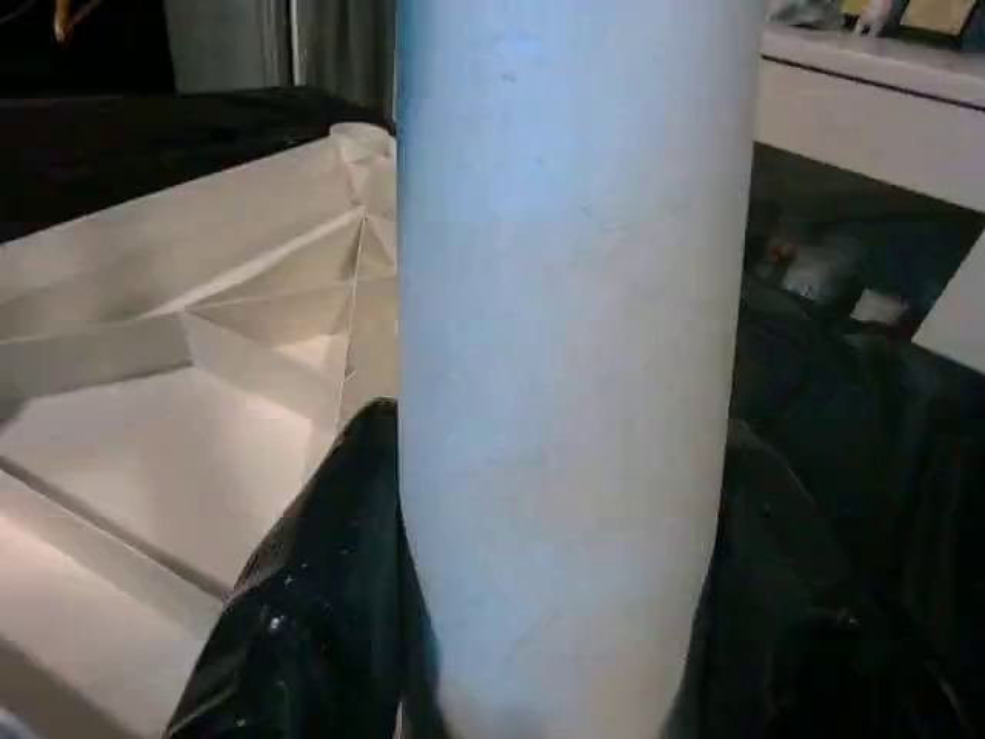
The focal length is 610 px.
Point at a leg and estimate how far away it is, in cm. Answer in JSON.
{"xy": [570, 353], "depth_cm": 6.5}
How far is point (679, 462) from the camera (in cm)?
7.1
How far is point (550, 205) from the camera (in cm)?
6.2
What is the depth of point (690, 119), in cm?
6.3
